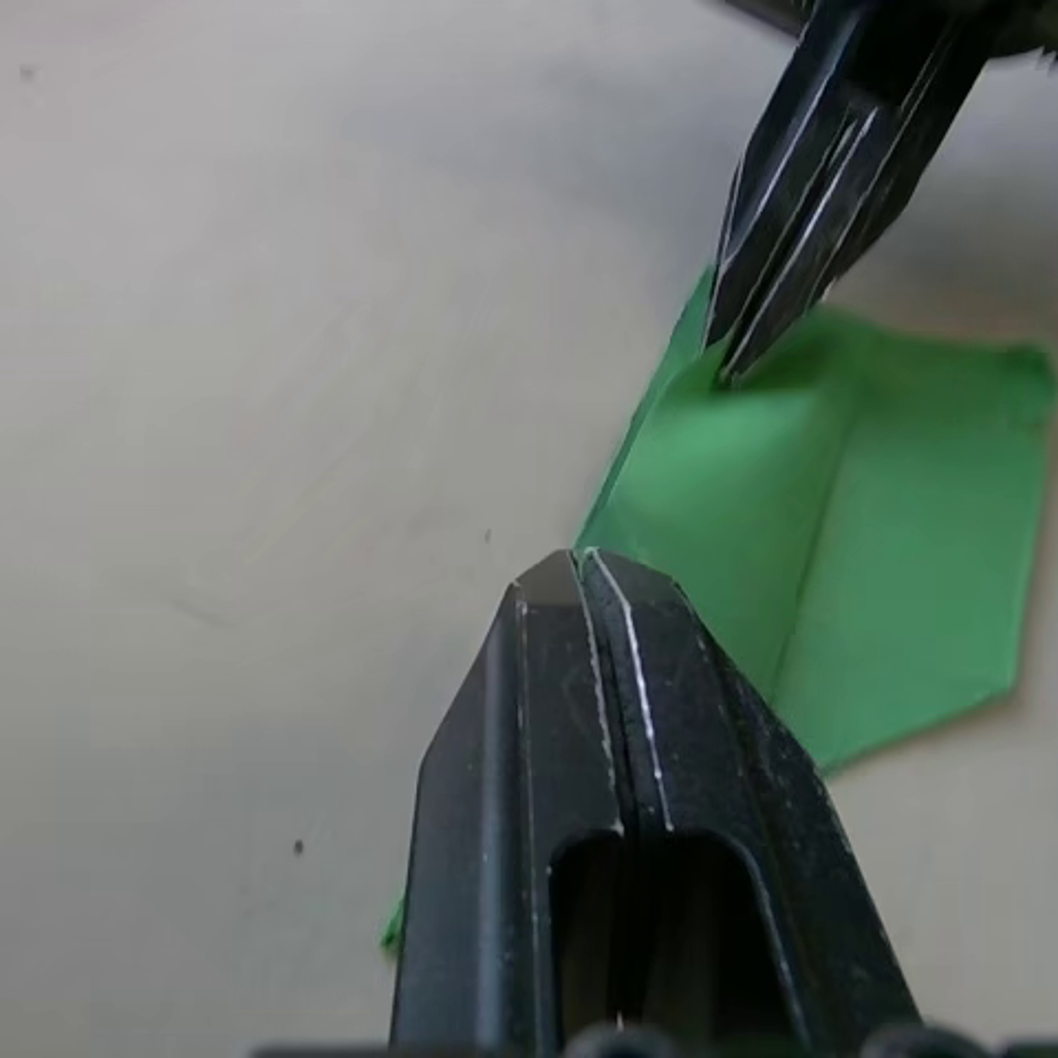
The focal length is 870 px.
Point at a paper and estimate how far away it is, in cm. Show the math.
Position in the image: (845, 508)
Edges: (603, 494), (1027, 576)
Apparent size = √((1027 − 603)² + (576 − 494)²) = 432 px
Actual size ≈ 7.0 cm
Distance from the camera = focal length × actual size ÷ apparent size = 870 × 7.0 ÷ 432 = 14.1 cm
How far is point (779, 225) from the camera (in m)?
0.152
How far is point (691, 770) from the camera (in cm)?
6.2
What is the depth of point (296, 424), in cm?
14.6
